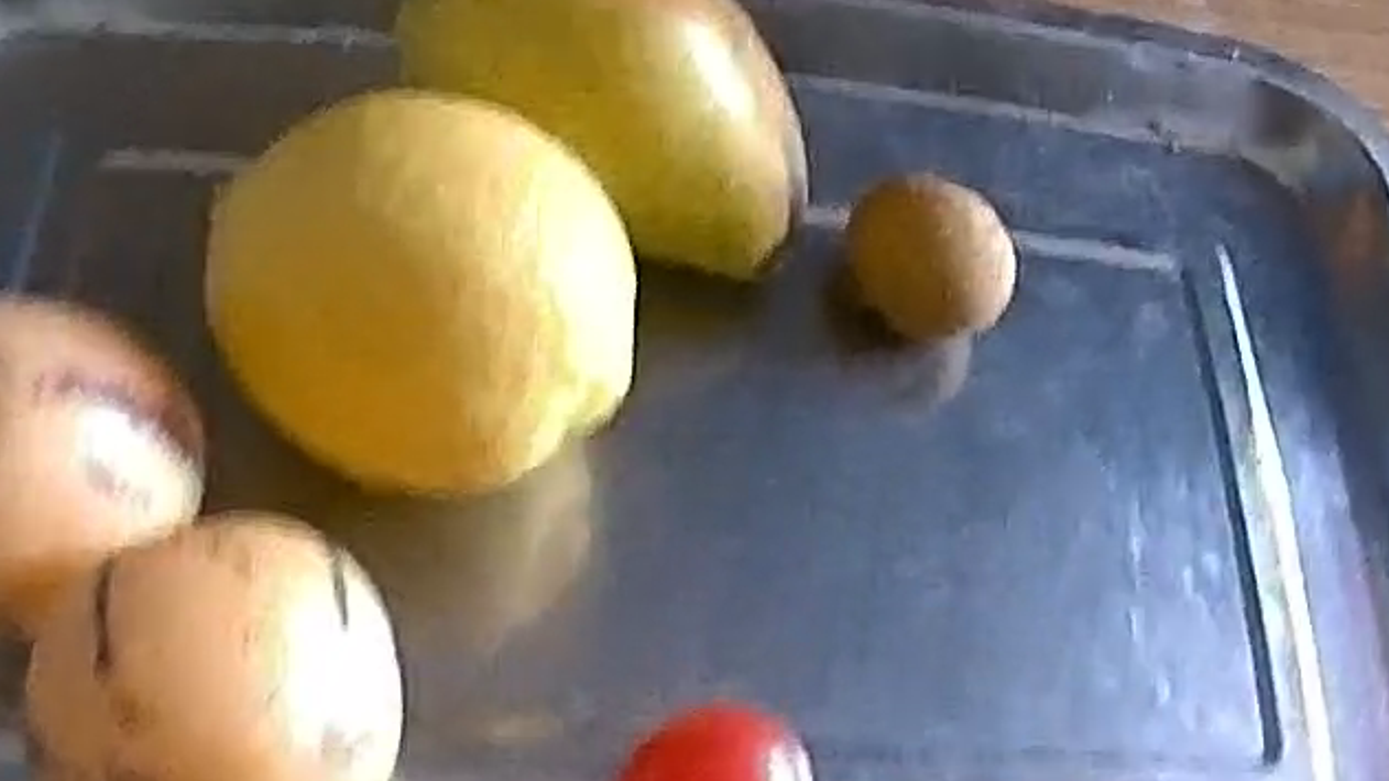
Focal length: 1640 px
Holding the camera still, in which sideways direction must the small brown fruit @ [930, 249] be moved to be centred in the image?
left
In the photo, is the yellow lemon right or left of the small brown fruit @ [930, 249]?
left
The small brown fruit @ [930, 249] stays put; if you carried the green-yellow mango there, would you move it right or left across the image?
right
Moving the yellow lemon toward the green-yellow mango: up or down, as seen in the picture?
up
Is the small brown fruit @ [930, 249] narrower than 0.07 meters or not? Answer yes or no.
Yes.
